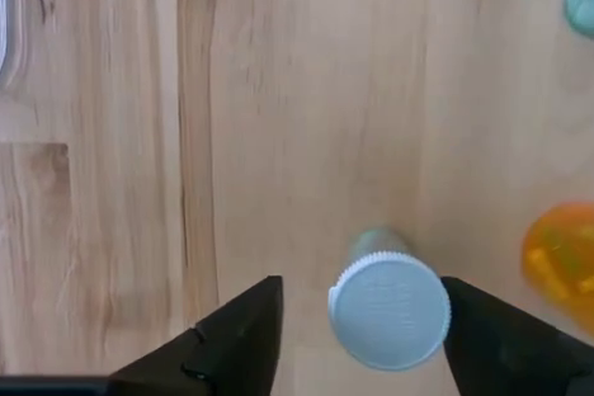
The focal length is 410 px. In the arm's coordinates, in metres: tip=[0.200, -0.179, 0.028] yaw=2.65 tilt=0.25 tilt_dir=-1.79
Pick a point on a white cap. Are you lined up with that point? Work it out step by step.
White cap: at (389, 311)
Spot straight below the gripper: (368, 297)
Error right in the picture ≈ 0.004 m
Error up in the picture ≈ 0.005 m (as if seen from straight overhead; perspective puts the point's pixel below the landing spot)
Picture right, in the arm's axes = (cos(yaw), sin(yaw)) = (cos(2.65), sin(2.65)) = (-0.882, 0.472)
Picture up, in the arm's axes = (-sin(yaw), cos(yaw)) = (-0.472, -0.882)
Move = error right × picture right + error up × picture up = 0.004 × (-0.882, 0.472) + 0.005 × (-0.472, -0.882) = (-0.006, -0.003) m
Goal = tip + move = (0.200, -0.179) + (-0.006, -0.003) = (0.194, -0.182) m
Distance to move = √((-0.006)² + (-0.003)²) = 0.007 m
Lined up (within 0.02 m)? 0.007 < 0.02, so yes
